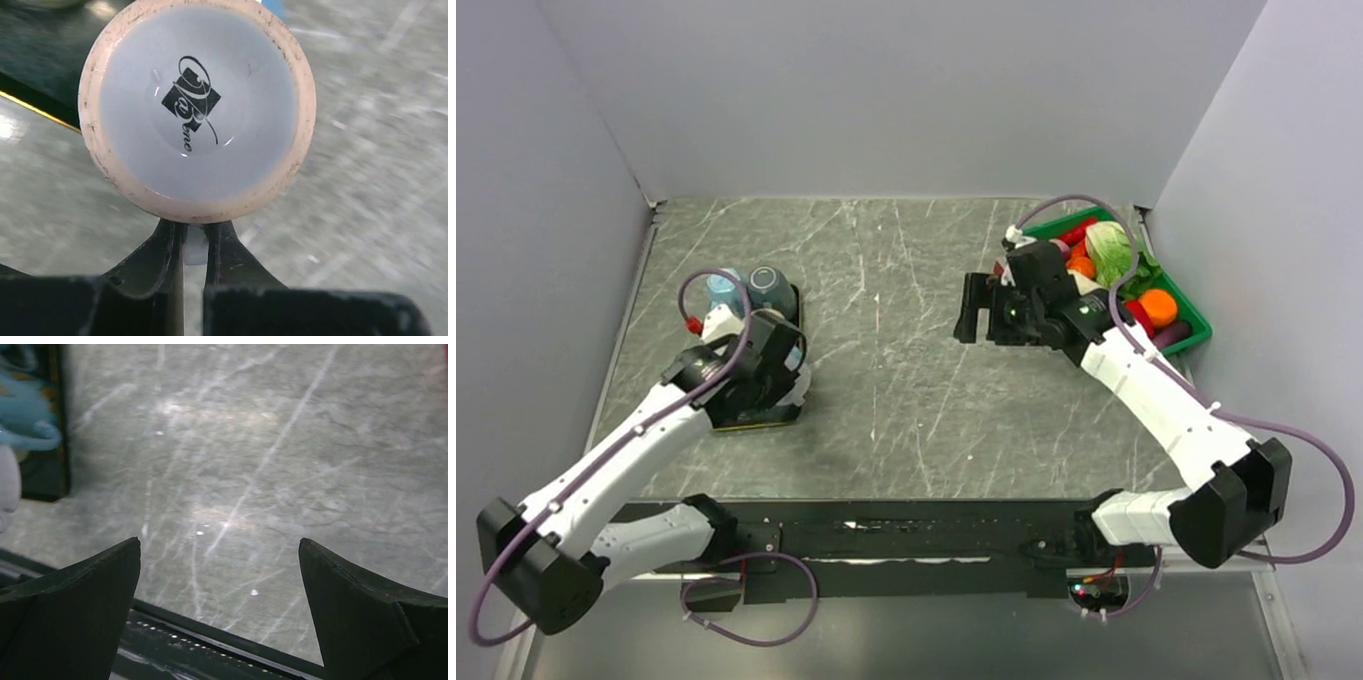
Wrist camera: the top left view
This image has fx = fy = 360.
(1) i need the depth for the mug @ <197, 100>
Solution: roughly 103 millimetres
(2) Tell me the distance from the viewpoint to the spot at pixel <322, 128>.
Solution: roughly 339 millimetres
(3) From the camera, how far is the spot at pixel <298, 201>?
Solution: roughly 353 millimetres
(4) how far is the mug @ <197, 100> from the spot at pixel <10, 197> in real life
Solution: roughly 220 millimetres
(5) whats closer to the camera the spot at pixel <53, 300> or the spot at pixel <106, 262>
Solution: the spot at pixel <53, 300>
(6) Tell me the distance between the camera and the spot at pixel <406, 152>.
Solution: roughly 387 millimetres
